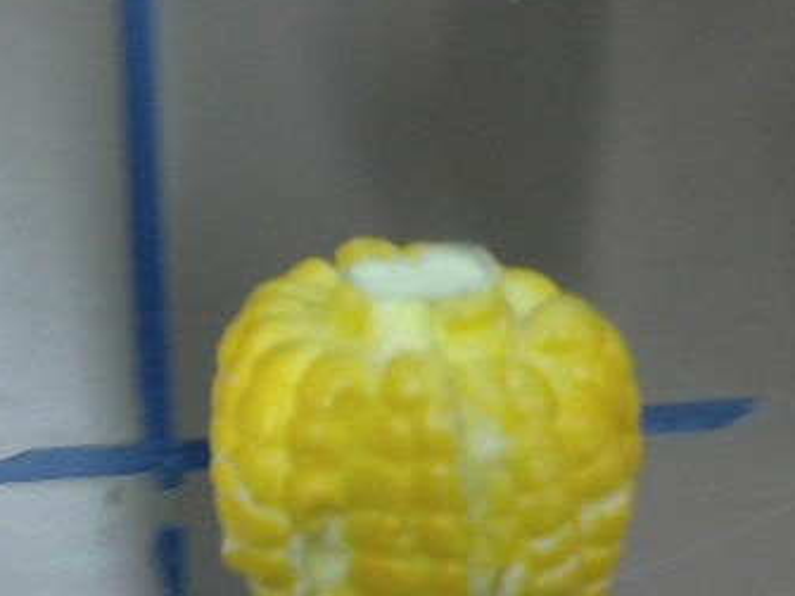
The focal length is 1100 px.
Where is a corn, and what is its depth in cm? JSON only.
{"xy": [428, 447], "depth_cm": 10.8}
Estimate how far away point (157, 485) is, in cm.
33.6
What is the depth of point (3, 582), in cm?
33.8
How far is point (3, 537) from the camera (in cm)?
33.5
